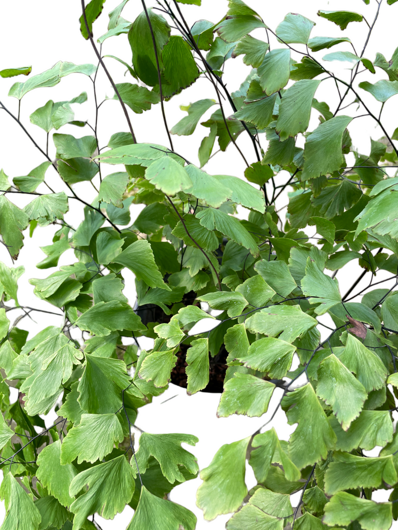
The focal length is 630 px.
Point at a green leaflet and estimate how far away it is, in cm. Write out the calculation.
Location: (50, 78)
Opposite edges: (8, 92), (93, 65)
Size in pixels = sqrt((93 - 8)**2 + (92 - 65)**2) = 89 px
Real size ~ 6.9 cm
Distance = focal length * real size / size in pixels = 630 * 6.9 / 89 = 48.8 cm
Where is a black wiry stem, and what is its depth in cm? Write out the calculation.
Location: (195, 241)
Opposite edges: (166, 195), (221, 290)
Size in pixels = sqrt((221 - 166)**2 + (290 - 195)**2) = 110 px
Real size ~ 7.6 cm
Distance = focal length * real size / size in pixels = 630 * 7.6 / 110 = 43.5 cm
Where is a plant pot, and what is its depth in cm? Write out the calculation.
Location: (181, 354)
Opposite edges: (150, 304), (221, 392)
Size in pixels = sqrt((221 - 150)**2 + (392 - 304)**2) = 113 px
Real size ~ 10.2 cm
Distance = focal length * real size / size in pixels = 630 * 10.2 / 113 = 56.9 cm
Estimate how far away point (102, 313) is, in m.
0.453
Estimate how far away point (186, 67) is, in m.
0.474
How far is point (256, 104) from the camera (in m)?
0.459
